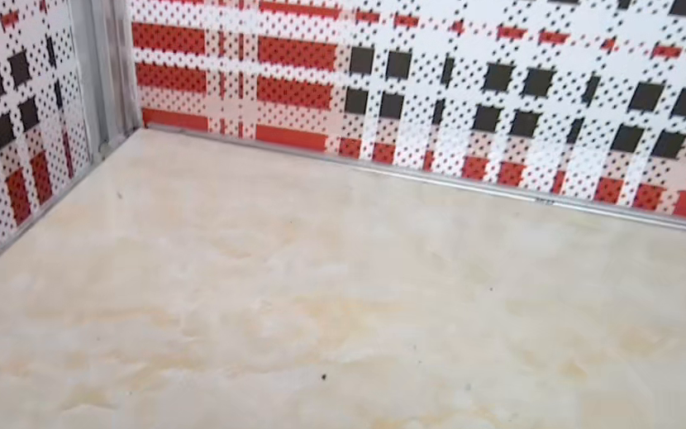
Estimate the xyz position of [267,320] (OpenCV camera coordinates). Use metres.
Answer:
(-0.044, 0.056, 0.307)

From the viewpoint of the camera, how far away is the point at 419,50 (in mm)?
485

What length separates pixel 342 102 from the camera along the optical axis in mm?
515

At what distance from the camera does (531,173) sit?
521 mm

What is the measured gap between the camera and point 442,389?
287 millimetres

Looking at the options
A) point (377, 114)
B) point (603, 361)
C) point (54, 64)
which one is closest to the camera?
point (603, 361)

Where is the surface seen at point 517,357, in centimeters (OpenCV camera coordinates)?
(9.1, 7.3, 31.4)

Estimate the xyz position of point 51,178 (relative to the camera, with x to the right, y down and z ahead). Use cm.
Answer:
(-24.8, -2.9, 44.3)

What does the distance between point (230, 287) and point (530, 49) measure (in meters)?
0.304

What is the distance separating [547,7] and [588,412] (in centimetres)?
29.0

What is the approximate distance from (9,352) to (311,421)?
158 mm

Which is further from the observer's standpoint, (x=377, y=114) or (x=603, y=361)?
(x=377, y=114)

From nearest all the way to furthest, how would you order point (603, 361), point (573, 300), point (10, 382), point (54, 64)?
point (10, 382)
point (603, 361)
point (573, 300)
point (54, 64)

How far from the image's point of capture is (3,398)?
0.783ft

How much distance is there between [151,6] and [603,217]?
0.413m

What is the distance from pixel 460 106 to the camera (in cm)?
50.2

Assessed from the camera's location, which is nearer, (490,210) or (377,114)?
(490,210)

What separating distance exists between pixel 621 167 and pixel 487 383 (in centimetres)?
28.7

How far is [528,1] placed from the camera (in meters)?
0.456

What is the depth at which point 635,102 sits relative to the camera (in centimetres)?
48.2

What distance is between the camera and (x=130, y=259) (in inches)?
13.25

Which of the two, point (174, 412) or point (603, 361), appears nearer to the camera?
point (174, 412)

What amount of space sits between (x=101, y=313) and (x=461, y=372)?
0.198 metres
